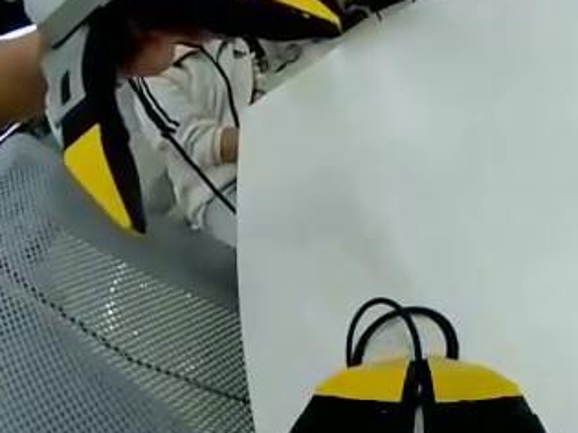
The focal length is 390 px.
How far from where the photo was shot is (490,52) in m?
0.250

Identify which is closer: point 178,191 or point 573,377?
point 573,377

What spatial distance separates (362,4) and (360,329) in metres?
3.741

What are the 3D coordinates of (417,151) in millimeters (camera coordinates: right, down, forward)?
(77, -39, 223)

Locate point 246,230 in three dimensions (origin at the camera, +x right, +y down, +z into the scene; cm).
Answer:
(-3.2, 1.0, 28.9)

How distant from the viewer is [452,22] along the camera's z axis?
1.096 feet

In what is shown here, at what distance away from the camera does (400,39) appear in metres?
0.378

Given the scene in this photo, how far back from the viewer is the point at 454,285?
5.79 inches

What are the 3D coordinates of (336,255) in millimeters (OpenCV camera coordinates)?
(25, 21, 206)

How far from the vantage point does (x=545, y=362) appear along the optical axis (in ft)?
0.332

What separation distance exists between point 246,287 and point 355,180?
0.096 metres

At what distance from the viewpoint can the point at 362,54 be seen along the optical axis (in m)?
0.409

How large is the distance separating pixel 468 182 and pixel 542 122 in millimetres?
56

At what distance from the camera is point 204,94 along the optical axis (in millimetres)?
931

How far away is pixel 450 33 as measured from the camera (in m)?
0.317

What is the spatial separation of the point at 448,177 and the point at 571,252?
3.30 inches

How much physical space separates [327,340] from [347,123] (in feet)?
0.620

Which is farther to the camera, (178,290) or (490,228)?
(178,290)

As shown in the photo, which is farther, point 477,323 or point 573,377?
point 477,323

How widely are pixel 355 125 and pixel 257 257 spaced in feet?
0.420

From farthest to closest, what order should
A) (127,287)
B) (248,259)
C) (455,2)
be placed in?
(455,2), (248,259), (127,287)

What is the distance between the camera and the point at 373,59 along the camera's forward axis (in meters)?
0.379

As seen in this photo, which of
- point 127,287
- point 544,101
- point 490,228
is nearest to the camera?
point 490,228
